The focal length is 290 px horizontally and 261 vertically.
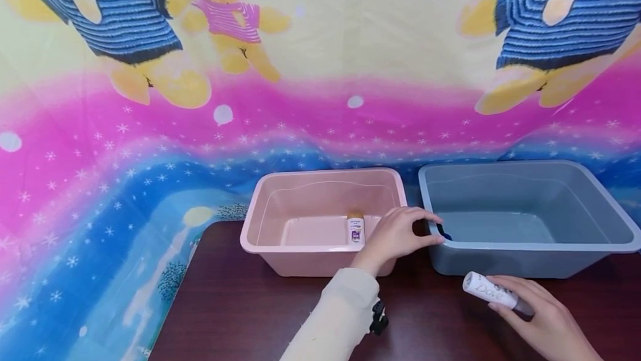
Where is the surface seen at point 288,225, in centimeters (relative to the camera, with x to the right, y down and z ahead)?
(-8.5, 13.2, 75.9)

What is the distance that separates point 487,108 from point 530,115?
88 millimetres

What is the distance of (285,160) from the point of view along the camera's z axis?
658 mm

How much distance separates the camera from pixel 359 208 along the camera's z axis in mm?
753

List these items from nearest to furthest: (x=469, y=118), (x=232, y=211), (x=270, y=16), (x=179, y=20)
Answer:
1. (x=270, y=16)
2. (x=179, y=20)
3. (x=469, y=118)
4. (x=232, y=211)

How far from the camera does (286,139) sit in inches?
24.52

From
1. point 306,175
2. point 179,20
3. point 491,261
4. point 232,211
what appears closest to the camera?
point 179,20

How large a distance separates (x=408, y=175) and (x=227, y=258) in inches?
19.74

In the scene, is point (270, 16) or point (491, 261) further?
point (491, 261)

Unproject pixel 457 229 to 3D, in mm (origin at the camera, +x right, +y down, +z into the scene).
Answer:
(352, 141, 748)

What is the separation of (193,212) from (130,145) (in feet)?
0.832

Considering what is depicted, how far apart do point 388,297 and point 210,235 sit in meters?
0.482

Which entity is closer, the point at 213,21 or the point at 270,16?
the point at 270,16

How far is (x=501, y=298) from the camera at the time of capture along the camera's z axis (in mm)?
437

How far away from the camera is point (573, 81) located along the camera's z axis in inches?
16.28

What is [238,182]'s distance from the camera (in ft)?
2.182

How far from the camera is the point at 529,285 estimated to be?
41.7 centimetres

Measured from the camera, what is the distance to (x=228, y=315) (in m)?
0.627

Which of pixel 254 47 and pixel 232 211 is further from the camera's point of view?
pixel 232 211

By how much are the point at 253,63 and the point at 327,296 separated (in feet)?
1.331

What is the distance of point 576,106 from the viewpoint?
51.5 centimetres

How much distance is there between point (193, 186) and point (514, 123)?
673 mm

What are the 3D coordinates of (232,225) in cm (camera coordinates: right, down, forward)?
(-24.1, 13.6, 79.9)
